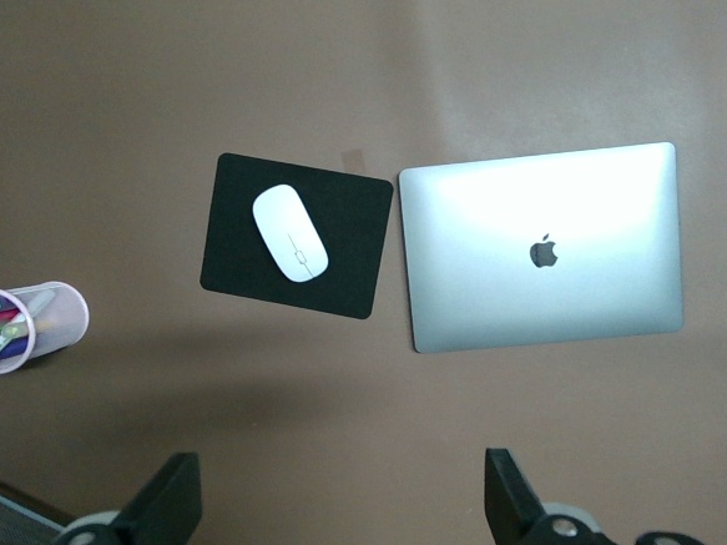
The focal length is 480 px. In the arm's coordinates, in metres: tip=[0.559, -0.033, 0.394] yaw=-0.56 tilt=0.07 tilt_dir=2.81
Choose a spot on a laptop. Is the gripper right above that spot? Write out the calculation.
Laptop: pixel (541, 248)
Going straight down, the gripper lands at: (390, 296)
Error right in the picture: about 0.170 m
Error up in the picture: about 0.051 m
Picture right, in the arm's axes = (cos(yaw), sin(yaw)) = (cos(-0.56), sin(-0.56)) = (0.847, -0.531)
Picture up, in the arm's axes = (-sin(yaw), cos(yaw)) = (0.531, 0.847)
Move = error right * picture right + error up * picture up = 0.170 * (0.847, -0.531) + 0.051 * (0.531, 0.847) = (0.171, -0.047) m
Goal = tip + move = (0.559, -0.033) + (0.171, -0.047) = (0.730, -0.080) m
Distance to move = sqrt(0.171^2 + (-0.047)^2) = 0.177 m
Lined up (within 0.02 m)? 0.177 >= 0.02, so no
